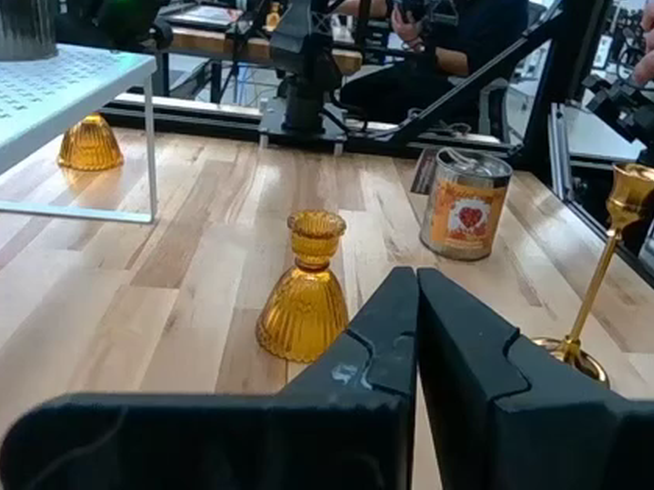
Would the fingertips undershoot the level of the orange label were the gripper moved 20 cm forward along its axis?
yes
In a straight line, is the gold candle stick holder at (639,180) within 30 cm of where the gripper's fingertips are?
yes
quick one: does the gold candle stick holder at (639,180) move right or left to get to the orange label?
left
